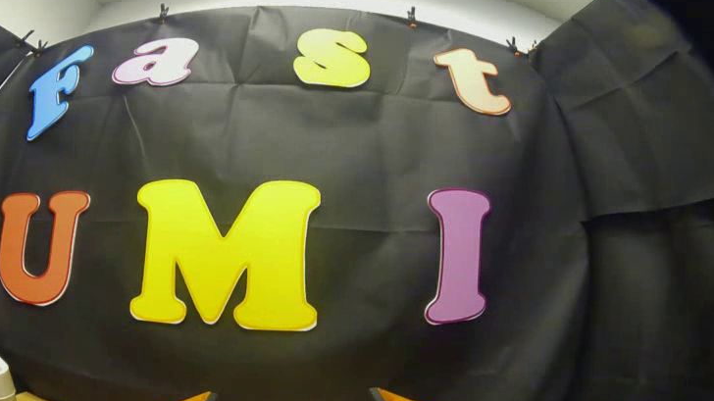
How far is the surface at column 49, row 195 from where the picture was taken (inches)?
17.4
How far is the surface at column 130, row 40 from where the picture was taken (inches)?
25.7
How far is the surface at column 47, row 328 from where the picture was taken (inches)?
13.7
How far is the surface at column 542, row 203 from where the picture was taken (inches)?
28.0
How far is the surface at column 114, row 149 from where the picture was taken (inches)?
20.6
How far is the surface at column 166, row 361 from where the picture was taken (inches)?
16.3
